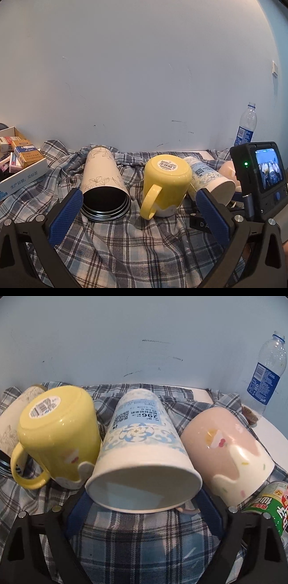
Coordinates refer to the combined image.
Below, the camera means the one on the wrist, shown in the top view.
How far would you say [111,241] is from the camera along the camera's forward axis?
0.548 ft

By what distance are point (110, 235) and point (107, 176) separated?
0.098m

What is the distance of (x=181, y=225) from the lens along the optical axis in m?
0.201

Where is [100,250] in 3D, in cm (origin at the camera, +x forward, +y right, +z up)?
(13.2, -5.6, -14.0)

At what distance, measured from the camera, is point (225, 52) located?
0.363 metres

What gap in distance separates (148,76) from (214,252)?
17.14 inches

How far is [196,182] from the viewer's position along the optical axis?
219mm

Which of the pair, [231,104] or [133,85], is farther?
[231,104]

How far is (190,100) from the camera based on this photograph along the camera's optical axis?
0.416 m

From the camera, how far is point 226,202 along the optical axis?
8.34 inches

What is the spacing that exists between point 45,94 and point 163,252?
452mm

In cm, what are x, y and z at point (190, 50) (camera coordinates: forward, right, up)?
(34.2, 15.2, 30.0)

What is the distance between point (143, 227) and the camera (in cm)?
19.7

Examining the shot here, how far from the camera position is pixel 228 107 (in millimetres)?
464

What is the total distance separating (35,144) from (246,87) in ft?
2.840

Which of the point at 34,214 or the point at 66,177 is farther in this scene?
the point at 66,177

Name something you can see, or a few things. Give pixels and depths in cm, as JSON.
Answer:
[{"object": "cream tumbler", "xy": [103, 184], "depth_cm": 17.6}, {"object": "yellow mug", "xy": [165, 185], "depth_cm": 19.4}, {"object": "plaid cloth", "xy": [135, 243], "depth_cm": 16.5}]

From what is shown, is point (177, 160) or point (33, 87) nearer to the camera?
point (177, 160)
